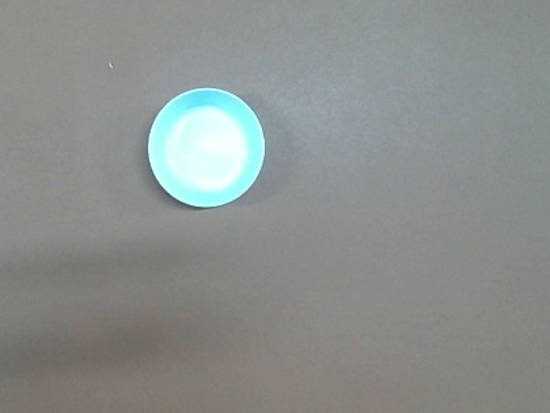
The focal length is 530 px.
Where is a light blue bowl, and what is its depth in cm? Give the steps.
Position in the image: (207, 147)
Endpoints: (206, 88), (206, 207)
Size in the image = 207 - 88 = 119 px
Physical size ≈ 12.3 cm
Distance from the camera = focal length × physical size / size in the image = 530 × 12.3 / 119 = 54.8 cm
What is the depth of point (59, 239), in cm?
60.6
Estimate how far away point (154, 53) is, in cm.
56.6
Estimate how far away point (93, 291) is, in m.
0.616
